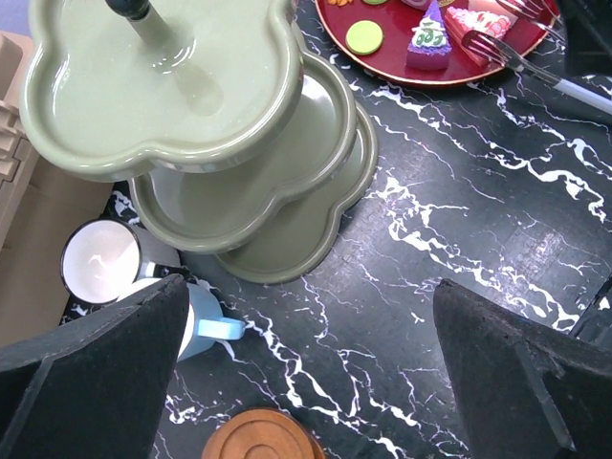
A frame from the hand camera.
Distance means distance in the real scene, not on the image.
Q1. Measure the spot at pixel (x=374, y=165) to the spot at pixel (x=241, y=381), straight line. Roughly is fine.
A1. 29 cm.

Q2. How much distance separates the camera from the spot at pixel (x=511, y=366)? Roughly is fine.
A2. 9 cm.

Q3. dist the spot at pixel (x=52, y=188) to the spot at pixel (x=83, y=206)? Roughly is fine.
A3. 6 cm.

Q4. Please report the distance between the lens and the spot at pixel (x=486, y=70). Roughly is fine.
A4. 47 cm.

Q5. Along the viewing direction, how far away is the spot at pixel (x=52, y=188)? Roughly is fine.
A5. 42 cm.

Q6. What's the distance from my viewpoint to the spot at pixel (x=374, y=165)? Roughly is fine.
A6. 47 cm.

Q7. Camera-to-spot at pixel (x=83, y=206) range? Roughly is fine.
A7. 48 cm.

